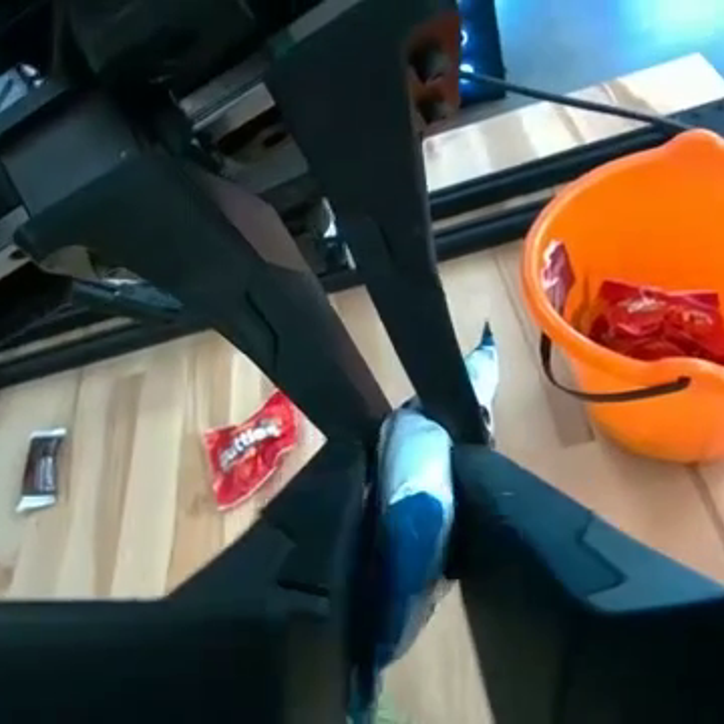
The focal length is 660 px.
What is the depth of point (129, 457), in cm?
53.7
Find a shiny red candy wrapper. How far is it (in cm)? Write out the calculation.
Pixel: (248, 445)
Opposite edges: (213, 473), (296, 424)
Size in the image = √((296 - 213)² + (473 - 424)²) = 96 px
Physical size ≈ 7.4 cm
Distance = focal length × physical size / size in the image = 660 × 7.4 / 96 = 50.9 cm
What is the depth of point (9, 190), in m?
0.12
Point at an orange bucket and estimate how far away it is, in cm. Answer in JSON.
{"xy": [716, 214], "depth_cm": 38.3}
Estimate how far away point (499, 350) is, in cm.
49.1
